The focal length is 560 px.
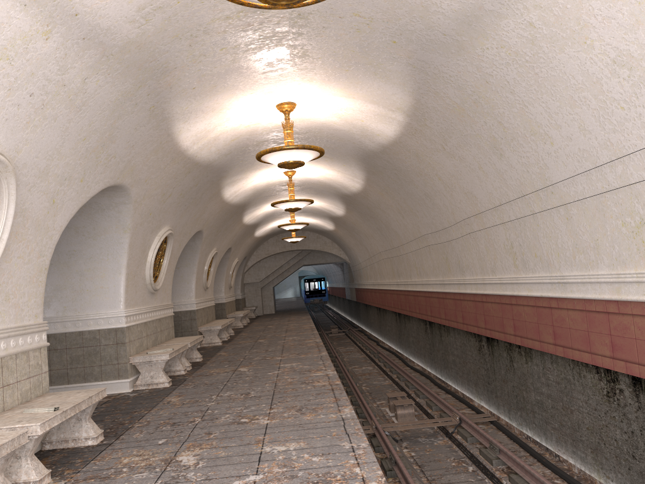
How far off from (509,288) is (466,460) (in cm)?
237

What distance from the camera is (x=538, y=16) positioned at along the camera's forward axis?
432 cm

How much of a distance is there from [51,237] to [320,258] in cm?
2409

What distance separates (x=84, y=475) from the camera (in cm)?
450

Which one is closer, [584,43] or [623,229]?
[584,43]

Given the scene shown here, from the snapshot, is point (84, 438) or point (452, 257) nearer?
point (84, 438)

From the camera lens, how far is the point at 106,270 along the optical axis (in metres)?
8.50

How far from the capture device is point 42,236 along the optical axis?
5615 millimetres

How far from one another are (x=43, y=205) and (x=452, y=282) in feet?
23.9

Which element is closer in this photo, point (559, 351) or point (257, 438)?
point (257, 438)

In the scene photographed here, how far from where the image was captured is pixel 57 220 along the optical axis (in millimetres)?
5855

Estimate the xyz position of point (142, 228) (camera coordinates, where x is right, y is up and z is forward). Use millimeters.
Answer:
(-2840, 213, 8792)

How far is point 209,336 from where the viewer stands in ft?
47.9

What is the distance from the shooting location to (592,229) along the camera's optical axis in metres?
5.40

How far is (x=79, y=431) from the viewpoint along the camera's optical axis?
547 centimetres

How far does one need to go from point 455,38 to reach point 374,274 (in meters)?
15.7

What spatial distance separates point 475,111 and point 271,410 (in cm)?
407

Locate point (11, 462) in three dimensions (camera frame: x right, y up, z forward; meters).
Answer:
(-2.39, -1.69, 4.28)

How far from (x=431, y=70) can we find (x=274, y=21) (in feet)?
5.79

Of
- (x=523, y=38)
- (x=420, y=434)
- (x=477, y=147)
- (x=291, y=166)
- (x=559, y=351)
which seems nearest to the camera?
(x=523, y=38)

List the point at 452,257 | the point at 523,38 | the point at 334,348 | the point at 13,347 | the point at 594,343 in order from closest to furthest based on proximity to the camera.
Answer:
the point at 523,38 < the point at 13,347 < the point at 594,343 < the point at 452,257 < the point at 334,348

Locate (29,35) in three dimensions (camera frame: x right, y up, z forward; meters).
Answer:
(-2.07, 1.45, 3.94)

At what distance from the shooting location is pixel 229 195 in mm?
12895
